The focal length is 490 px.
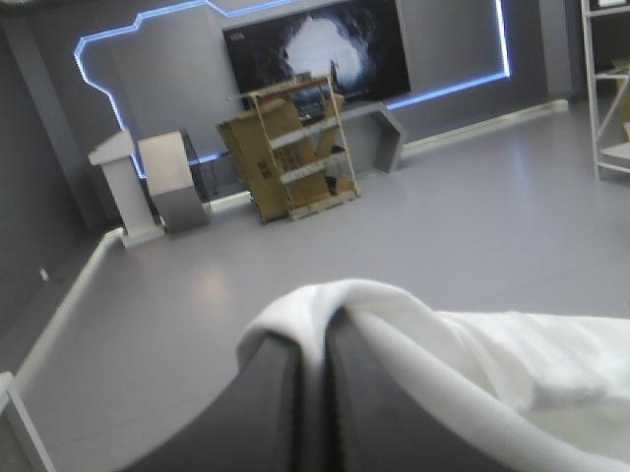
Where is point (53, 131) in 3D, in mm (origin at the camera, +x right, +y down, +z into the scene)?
(-2838, -890, 5421)

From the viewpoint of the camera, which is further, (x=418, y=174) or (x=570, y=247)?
(x=418, y=174)

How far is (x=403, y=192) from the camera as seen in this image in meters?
4.756

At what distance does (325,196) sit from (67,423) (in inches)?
121.63

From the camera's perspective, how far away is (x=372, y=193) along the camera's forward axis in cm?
497.1

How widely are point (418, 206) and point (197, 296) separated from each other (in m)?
2.017

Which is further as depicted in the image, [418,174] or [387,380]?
[418,174]

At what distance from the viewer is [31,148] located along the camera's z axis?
15.822 feet

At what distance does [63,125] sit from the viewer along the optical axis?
17.848ft

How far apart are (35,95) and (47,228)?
1653 mm

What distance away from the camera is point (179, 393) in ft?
8.124

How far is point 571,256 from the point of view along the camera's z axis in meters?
2.834

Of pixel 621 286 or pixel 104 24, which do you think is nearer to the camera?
pixel 621 286

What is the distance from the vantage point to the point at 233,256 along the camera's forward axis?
4181 mm

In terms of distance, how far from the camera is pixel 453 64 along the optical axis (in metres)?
6.396

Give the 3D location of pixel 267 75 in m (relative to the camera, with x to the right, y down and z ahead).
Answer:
(-0.514, -1.607, 5.722)

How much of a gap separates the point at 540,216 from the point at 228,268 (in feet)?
7.765

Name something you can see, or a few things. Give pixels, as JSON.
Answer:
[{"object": "T-shirt", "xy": [511, 354]}]
